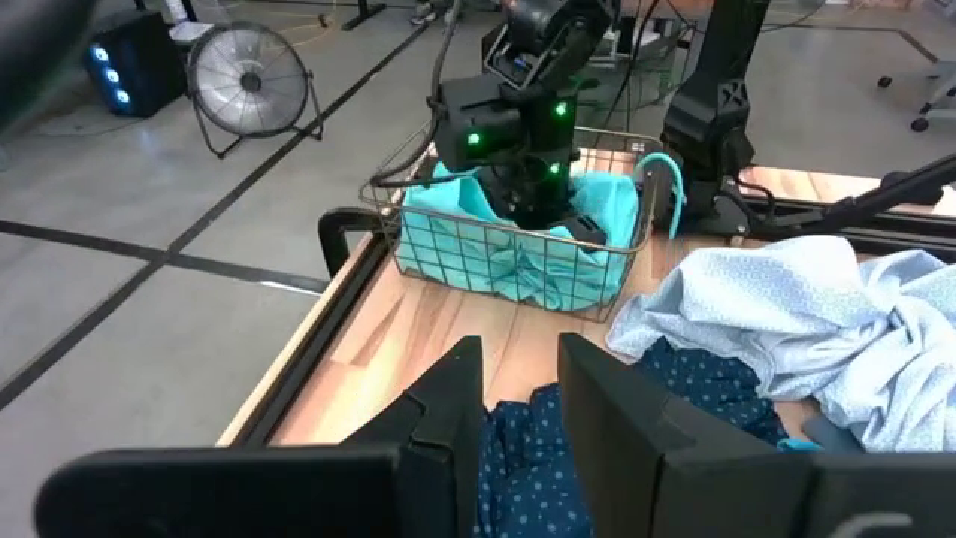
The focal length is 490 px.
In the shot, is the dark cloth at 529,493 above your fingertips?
no
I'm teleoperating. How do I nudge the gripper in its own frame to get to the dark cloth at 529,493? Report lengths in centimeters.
2.1 to the right; 19.0 down; 15.4 forward
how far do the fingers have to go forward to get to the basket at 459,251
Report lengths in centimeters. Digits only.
38.5
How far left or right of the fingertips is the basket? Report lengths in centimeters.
3.4 to the left
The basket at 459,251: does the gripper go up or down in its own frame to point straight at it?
down
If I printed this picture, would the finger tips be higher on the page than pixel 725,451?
yes
